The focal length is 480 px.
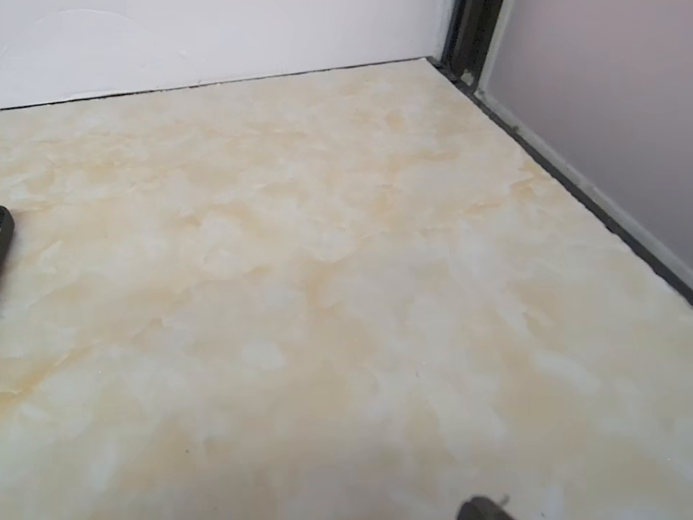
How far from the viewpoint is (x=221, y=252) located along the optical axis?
26.3 cm

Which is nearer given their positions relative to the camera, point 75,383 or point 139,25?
point 75,383

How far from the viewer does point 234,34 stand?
43.3cm

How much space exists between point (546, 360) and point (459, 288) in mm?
47

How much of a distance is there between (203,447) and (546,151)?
37.7 centimetres

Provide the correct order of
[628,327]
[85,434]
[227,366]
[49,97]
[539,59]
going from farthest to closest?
[539,59], [49,97], [628,327], [227,366], [85,434]

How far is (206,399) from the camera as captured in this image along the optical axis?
20.0 cm

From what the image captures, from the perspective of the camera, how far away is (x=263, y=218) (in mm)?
287

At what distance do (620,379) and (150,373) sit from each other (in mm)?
201

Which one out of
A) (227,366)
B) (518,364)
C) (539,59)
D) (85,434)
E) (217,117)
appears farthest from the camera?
(539,59)

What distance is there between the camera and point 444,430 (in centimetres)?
20.9

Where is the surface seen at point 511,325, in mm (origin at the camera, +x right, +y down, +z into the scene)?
(72, 28, 254)

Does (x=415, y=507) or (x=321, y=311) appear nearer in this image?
(x=415, y=507)

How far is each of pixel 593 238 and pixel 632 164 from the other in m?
0.116

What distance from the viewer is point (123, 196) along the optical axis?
287mm

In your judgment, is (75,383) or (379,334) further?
(379,334)

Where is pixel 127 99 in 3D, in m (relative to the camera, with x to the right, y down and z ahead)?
(-0.185, -0.128, 0.375)

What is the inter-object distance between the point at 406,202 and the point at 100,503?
227mm

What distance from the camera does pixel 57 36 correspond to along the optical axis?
375mm

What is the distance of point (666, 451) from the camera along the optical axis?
21.9 cm

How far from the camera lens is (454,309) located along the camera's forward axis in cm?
25.5

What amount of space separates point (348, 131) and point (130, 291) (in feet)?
0.662

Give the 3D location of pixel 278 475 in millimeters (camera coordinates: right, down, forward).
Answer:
(-27, 77, 184)
